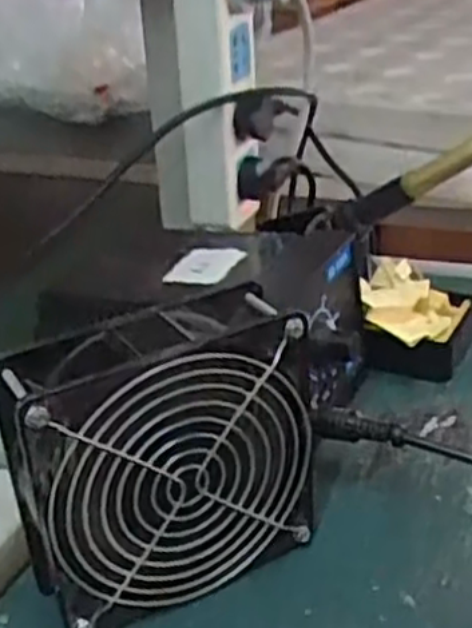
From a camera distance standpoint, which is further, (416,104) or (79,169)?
(79,169)

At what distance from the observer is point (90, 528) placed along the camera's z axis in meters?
0.341

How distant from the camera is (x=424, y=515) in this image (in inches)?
16.51

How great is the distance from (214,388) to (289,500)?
7.8cm

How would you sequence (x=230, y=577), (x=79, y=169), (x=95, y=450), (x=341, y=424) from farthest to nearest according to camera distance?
(x=79, y=169), (x=341, y=424), (x=230, y=577), (x=95, y=450)

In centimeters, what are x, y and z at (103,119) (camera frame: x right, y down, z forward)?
(-14.4, -20.9, 100.9)

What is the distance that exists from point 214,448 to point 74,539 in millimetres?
64

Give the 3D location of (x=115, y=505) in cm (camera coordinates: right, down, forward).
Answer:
(-4.6, 7.3, 34.3)

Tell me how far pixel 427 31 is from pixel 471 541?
758 millimetres

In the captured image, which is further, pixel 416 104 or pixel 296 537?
pixel 416 104

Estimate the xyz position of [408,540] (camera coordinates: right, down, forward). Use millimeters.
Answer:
(78, 103, 404)

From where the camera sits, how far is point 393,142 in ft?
2.542

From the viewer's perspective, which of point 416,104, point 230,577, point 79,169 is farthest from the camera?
point 79,169

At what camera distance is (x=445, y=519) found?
0.417 metres

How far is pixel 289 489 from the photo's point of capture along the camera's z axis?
387 millimetres

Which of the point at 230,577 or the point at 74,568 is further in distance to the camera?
the point at 230,577

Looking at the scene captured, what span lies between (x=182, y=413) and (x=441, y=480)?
16.2 centimetres

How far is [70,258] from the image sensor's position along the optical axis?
497 millimetres

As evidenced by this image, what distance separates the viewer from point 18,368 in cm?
34.0

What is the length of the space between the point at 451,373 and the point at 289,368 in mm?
194

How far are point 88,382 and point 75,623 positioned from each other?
109mm

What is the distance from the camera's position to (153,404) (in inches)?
13.05

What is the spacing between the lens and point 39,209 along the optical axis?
0.922m
